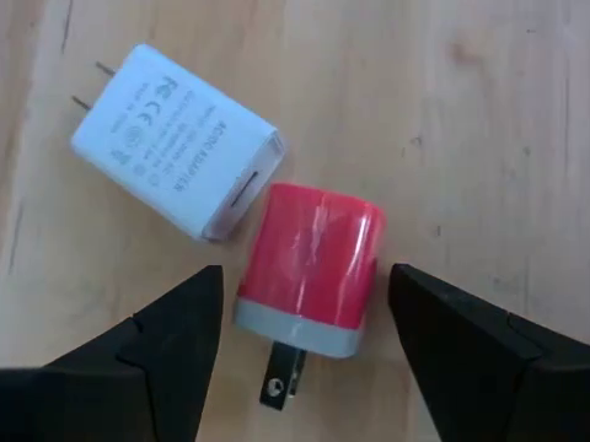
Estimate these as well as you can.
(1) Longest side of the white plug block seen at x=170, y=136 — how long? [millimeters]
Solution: Around 50 millimeters, longest side.
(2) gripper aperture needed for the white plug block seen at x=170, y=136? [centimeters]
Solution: Looks like 3 centimeters.
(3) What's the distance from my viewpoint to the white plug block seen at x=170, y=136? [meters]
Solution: It's 0.10 meters away.
